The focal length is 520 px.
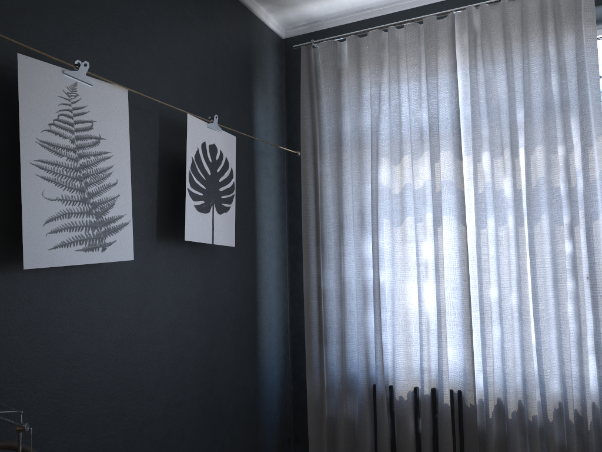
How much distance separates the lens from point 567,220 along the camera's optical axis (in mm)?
2541

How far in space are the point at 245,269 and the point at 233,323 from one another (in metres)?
0.31

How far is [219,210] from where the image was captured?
2506 millimetres

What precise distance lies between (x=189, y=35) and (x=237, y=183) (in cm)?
79

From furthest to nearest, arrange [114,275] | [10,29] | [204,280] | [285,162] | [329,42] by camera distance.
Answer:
1. [285,162]
2. [329,42]
3. [204,280]
4. [114,275]
5. [10,29]

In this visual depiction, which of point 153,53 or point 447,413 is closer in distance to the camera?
point 153,53

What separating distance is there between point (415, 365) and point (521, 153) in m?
1.25

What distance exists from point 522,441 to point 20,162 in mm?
2510

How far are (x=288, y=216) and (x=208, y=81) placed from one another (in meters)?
1.06

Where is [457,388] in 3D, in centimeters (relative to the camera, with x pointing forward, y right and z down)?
(275, 82, 81)

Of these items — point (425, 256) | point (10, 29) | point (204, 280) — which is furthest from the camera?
point (425, 256)

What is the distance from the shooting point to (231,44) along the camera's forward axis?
290cm

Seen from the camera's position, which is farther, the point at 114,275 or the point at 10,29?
the point at 114,275

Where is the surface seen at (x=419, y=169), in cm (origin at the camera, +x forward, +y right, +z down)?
(288, 65, -36)

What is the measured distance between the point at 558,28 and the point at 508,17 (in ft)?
0.83

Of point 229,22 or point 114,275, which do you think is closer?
point 114,275

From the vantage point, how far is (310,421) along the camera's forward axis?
3036 millimetres

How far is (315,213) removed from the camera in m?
3.12

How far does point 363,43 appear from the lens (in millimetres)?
3102

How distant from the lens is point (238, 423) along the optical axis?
109 inches

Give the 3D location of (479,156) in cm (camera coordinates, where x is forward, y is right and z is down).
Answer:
(270, 92, -40)

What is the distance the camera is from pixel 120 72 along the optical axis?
6.92ft

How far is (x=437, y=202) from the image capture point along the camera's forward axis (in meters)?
2.80
